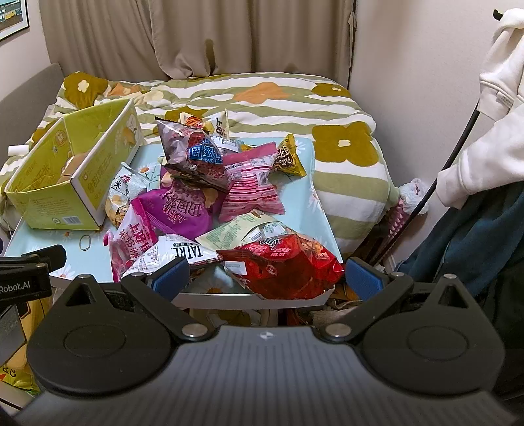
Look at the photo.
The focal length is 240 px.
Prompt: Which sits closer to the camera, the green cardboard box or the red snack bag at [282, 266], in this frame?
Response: red snack bag

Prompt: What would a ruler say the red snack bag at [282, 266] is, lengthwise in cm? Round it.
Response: 11

